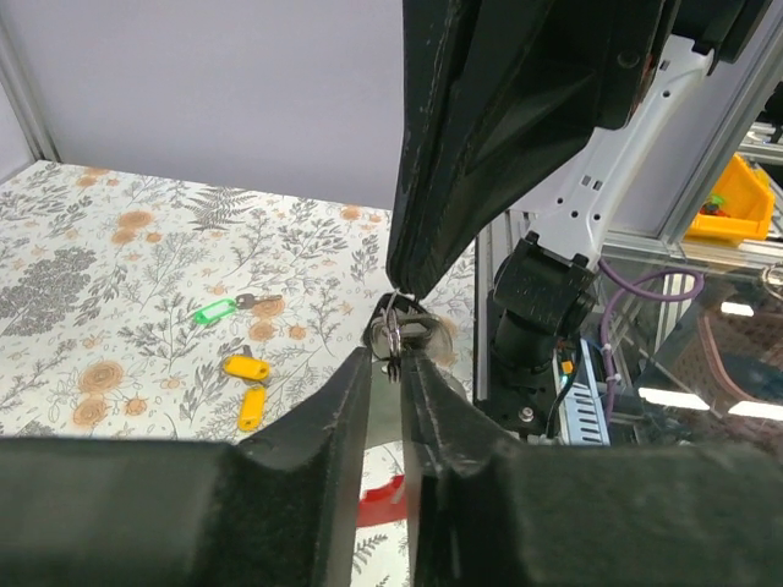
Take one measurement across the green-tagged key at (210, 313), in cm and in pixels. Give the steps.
Actual span: about 4.9 cm
Opposite edges: (194, 321), (235, 302)
Apparent span = sqrt((235 - 194)^2 + (321 - 302)^2) = 45 px
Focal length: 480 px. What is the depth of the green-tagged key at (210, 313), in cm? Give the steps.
Distance from the camera = focal length * actual span / apparent span = 480 * 4.9 / 45 = 52.3 cm
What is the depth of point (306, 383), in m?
0.481
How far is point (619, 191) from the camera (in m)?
0.412
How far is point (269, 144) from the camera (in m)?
0.742
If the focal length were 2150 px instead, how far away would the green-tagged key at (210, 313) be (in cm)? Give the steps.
Distance from the camera = focal length * actual span / apparent span = 2150 * 4.9 / 45 = 234.1 cm
